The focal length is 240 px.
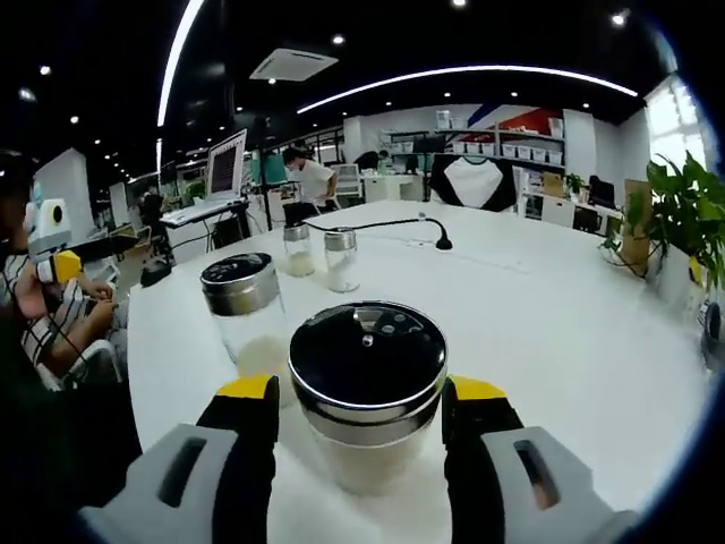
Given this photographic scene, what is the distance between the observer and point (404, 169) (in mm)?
5473

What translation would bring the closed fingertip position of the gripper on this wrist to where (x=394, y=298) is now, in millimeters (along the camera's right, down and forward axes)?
(36, -17, 199)

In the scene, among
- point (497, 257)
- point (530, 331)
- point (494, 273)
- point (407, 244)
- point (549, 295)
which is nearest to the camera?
point (530, 331)

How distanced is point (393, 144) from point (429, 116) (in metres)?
1.197

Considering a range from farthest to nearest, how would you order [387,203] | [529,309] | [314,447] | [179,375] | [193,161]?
[193,161] > [387,203] > [529,309] > [179,375] > [314,447]

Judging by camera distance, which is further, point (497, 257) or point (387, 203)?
point (387, 203)

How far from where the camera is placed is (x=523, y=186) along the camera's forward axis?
6.783ft

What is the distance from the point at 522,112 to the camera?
3.218 metres

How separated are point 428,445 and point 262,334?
14.2cm

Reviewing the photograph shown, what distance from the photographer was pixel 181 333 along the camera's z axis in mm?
257

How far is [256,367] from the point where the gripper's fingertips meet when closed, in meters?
0.089

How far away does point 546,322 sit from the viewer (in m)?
0.238

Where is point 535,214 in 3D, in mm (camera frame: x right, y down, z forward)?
(2445, -787, 2622)

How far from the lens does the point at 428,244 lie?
53.1 centimetres

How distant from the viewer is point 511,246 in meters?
0.500

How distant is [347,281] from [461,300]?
6.48 inches

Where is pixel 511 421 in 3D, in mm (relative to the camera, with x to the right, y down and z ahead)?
(54, 54, 60)

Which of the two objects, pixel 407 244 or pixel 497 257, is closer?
pixel 497 257

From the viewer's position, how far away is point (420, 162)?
12.235 feet

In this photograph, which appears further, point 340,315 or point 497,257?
point 497,257

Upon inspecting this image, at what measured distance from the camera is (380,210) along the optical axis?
945 millimetres

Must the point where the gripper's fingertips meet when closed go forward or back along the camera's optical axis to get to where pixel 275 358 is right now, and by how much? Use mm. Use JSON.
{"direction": "forward", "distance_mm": 26}

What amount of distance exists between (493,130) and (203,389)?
5414 millimetres

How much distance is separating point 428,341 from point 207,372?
0.240 metres

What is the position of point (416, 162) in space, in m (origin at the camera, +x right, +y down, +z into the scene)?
(1.337, -2.602, 5.211)

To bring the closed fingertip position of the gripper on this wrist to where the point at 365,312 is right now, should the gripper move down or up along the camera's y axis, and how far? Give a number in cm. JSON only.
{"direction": "up", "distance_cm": 3.9}

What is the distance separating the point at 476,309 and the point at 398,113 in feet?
20.478
